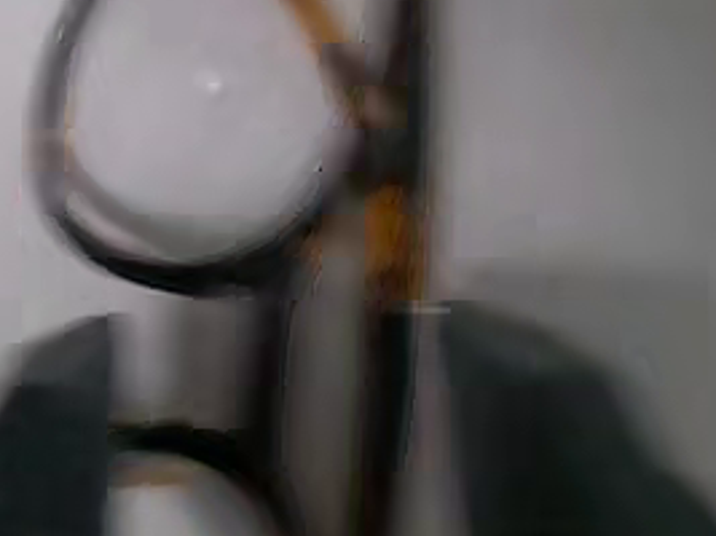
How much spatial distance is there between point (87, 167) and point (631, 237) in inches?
2.37

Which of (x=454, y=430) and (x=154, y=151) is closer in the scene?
(x=454, y=430)

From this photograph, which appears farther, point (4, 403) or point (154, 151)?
point (154, 151)

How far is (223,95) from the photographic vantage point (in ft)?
0.399

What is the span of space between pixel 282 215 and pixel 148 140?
0.018 m

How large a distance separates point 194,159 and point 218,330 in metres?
0.020

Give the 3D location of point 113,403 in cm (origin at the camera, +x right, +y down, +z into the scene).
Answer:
(-1.9, 1.1, 8.2)

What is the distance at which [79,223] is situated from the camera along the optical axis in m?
0.120

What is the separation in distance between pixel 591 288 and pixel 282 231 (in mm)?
33

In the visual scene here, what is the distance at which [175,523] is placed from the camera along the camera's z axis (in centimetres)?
11.0

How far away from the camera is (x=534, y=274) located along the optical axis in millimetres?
114

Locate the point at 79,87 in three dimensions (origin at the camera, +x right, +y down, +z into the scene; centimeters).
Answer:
(-3.3, -2.2, 12.3)

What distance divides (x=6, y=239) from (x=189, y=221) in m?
0.022

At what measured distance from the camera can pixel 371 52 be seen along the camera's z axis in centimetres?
12.1

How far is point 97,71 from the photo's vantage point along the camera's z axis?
0.124m

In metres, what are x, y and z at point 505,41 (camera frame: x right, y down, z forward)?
(0.016, -0.025, 0.120)

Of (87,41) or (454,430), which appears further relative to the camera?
(87,41)

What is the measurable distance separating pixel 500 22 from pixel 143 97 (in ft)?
0.135

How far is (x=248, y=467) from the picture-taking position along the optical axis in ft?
0.367

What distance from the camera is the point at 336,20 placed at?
12.2 centimetres

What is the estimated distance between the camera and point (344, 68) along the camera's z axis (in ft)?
0.397
